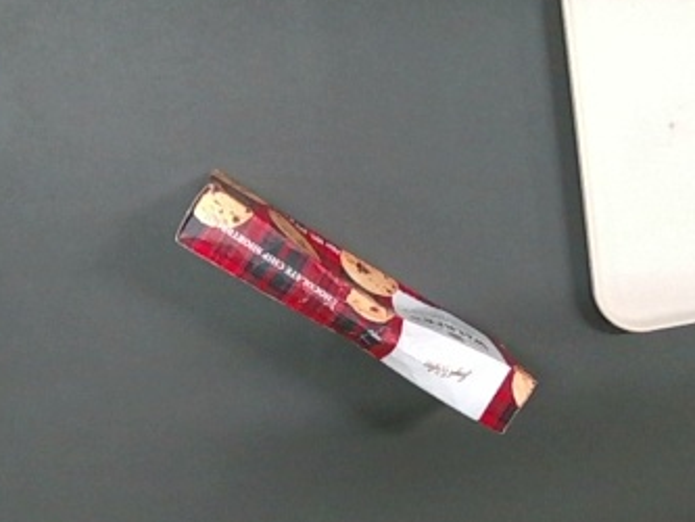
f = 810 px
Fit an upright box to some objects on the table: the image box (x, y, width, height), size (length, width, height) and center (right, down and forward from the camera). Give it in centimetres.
1. red cookie box: [177, 171, 357, 261], [23.3, 4.6, 9.2], [0.3, 2.2, 52.5] cm

